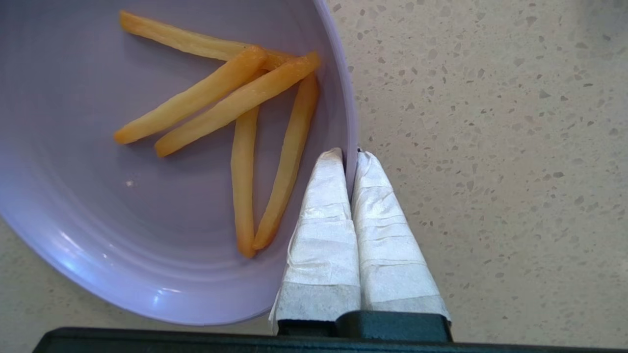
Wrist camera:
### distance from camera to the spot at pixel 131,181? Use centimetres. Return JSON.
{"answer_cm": 18.0}

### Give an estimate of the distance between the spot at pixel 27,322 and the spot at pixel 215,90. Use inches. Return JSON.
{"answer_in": 9.2}

